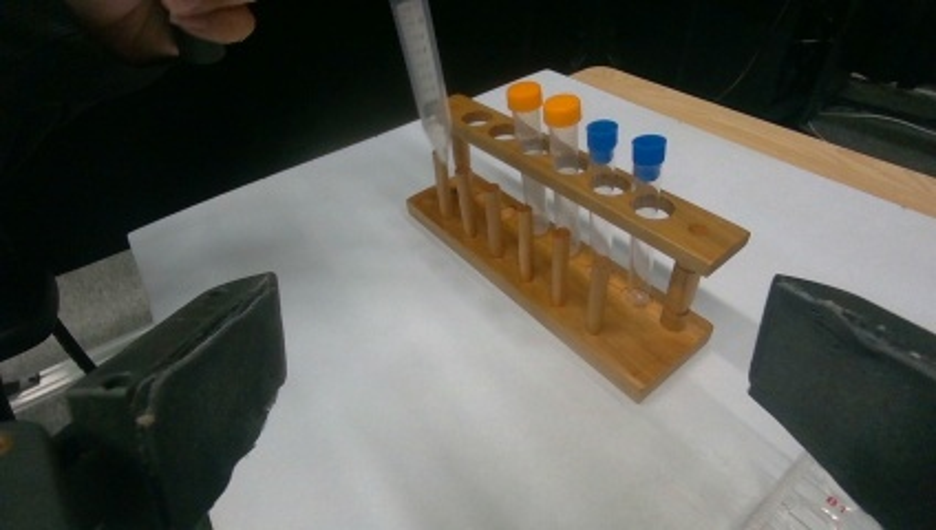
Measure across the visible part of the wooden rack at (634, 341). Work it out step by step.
Physical size ≈ 23.9 cm
Opposite edges: (426, 189), (711, 324)
Apparent size = √((711 − 426)² + (324 − 189)²) = 315 px
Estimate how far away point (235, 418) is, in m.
0.072
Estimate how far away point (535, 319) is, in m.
0.315
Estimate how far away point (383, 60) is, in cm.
117.4
